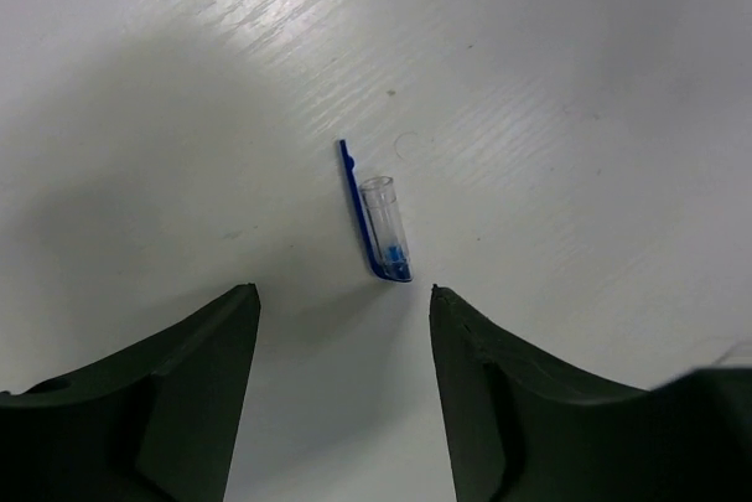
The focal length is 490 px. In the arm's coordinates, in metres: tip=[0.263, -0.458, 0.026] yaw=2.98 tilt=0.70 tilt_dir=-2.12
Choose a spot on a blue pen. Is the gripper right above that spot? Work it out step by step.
Blue pen: pixel (383, 236)
Going straight down, the gripper lands at: (331, 286)
Gap right in the image ≈ 0.017 m
Gap up in the image ≈ 0.016 m
Image right, in the arm's axes = (cos(yaw), sin(yaw)) = (cos(2.98), sin(2.98)) = (-0.987, 0.161)
Image up, in the arm's axes = (-sin(yaw), cos(yaw)) = (-0.161, -0.987)
Move = gap right * image right + gap up * image up = 0.017 * (-0.987, 0.161) + 0.016 * (-0.161, -0.987) = (-0.019, -0.013) m
Target = tip + move = (0.263, -0.458) + (-0.019, -0.013) = (0.244, -0.471) m
Distance to move = sqrt((-0.019)^2 + (-0.013)^2) = 0.023 m
Lined up (within 0.02 m)? 0.023 >= 0.02, so no
